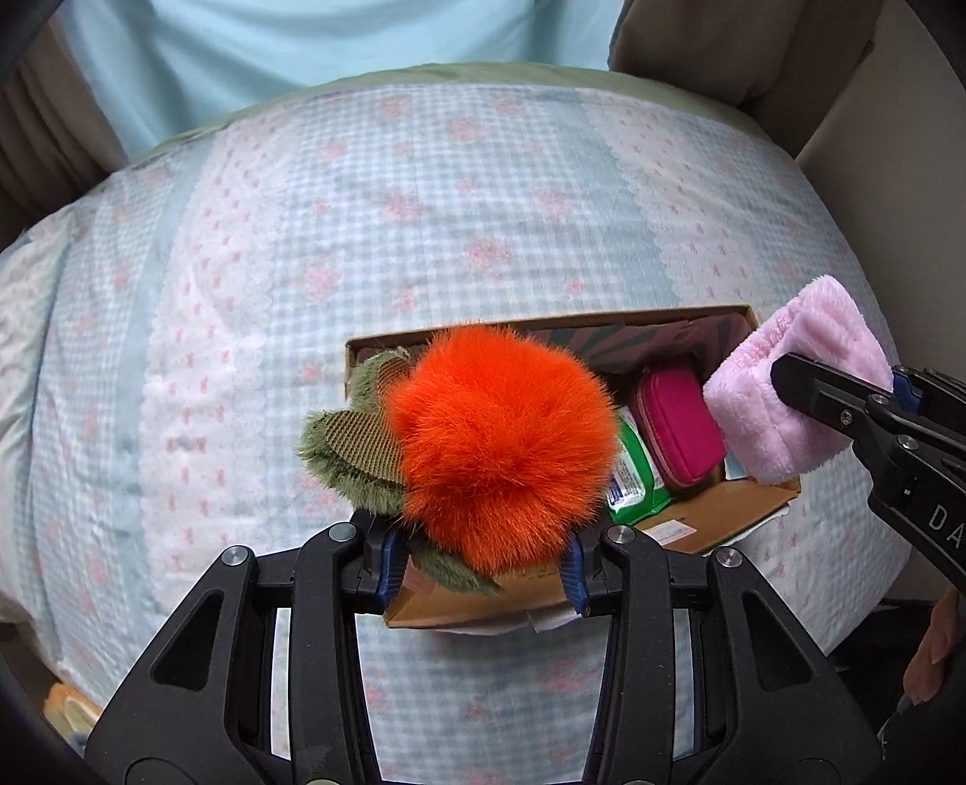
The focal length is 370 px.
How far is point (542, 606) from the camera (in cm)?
17.4
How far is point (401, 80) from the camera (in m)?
0.445
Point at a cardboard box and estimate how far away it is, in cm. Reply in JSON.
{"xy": [615, 345], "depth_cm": 26.7}
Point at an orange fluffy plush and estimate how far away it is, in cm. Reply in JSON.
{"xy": [505, 429], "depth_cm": 8.1}
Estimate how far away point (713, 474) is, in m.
0.291
